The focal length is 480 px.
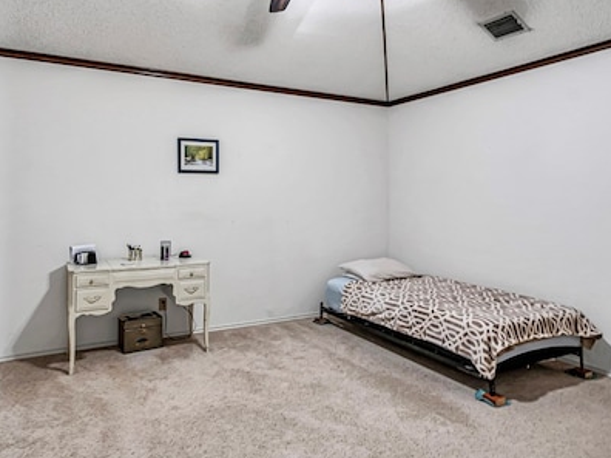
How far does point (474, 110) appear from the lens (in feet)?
14.9

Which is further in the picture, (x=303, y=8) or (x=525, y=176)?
(x=525, y=176)

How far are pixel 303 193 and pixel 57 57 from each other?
8.61 ft

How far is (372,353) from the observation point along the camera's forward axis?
4.05 metres

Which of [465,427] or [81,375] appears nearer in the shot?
[465,427]

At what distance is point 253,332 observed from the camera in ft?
14.9

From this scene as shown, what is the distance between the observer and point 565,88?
3.82 meters

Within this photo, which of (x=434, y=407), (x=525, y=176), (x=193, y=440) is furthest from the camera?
(x=525, y=176)

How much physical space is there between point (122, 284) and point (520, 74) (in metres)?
3.70

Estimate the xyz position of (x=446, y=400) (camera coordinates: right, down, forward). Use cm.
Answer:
(88, 108, 321)

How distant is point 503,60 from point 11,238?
14.0ft

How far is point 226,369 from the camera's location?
363 centimetres

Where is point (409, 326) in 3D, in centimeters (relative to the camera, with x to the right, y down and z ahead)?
(77, 72, 371)

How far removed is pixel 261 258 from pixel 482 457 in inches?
108

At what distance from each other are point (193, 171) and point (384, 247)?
246 centimetres

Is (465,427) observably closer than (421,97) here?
Yes

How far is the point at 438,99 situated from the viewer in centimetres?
491

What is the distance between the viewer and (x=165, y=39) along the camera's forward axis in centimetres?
356

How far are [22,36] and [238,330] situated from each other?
3084mm

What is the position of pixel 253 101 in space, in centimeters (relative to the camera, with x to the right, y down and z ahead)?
(-52, -129, 465)

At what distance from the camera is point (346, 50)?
4.19 m

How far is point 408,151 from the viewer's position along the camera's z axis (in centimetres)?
534

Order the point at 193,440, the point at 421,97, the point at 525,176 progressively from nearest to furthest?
1. the point at 193,440
2. the point at 525,176
3. the point at 421,97
